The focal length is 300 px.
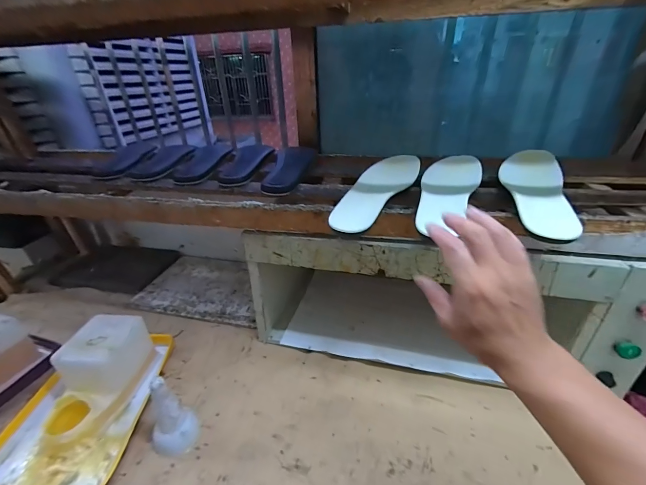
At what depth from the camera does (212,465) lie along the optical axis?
0.474 meters

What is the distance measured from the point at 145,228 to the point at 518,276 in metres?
1.066

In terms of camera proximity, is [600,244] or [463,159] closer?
[600,244]

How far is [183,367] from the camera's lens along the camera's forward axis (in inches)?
25.20

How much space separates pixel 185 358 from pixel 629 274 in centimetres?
78.7

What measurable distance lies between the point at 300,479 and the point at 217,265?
0.642 m

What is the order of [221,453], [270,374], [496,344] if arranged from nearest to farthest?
1. [496,344]
2. [221,453]
3. [270,374]

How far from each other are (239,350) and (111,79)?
1230 millimetres

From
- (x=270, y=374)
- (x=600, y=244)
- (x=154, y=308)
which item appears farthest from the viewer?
(x=154, y=308)

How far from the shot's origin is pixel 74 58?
1306 mm

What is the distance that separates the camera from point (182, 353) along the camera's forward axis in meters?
0.665

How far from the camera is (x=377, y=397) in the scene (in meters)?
0.561

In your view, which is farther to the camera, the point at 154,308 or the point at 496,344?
the point at 154,308

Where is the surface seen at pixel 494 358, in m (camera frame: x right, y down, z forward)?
(0.156, 0.106, 0.276)

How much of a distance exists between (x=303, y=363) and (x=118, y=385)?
1.119ft

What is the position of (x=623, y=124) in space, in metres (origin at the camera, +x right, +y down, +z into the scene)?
(0.574, -0.225, 0.579)

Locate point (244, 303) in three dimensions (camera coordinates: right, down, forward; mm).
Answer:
(-206, 158, 786)

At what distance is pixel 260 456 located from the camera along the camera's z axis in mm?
484

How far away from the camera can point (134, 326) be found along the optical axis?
0.589m

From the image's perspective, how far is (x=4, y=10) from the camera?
15.73 inches

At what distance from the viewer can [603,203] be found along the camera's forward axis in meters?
0.460

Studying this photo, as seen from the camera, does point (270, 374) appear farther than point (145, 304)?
No

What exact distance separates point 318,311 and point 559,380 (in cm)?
52.9
